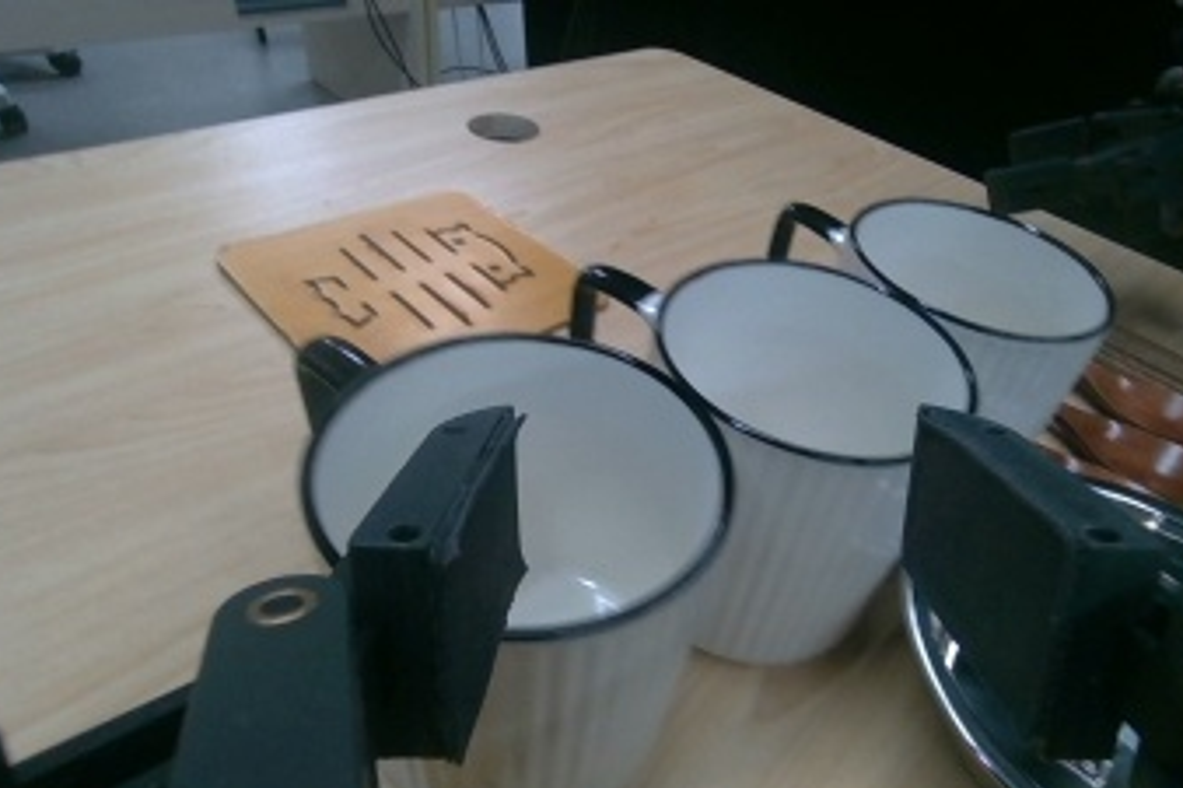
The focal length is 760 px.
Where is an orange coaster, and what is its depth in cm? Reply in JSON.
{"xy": [400, 274], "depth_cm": 36.8}
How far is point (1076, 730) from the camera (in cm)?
7.3
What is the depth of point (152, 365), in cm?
30.5
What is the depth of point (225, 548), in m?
0.246
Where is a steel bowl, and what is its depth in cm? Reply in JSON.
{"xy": [943, 681], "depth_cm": 19.4}
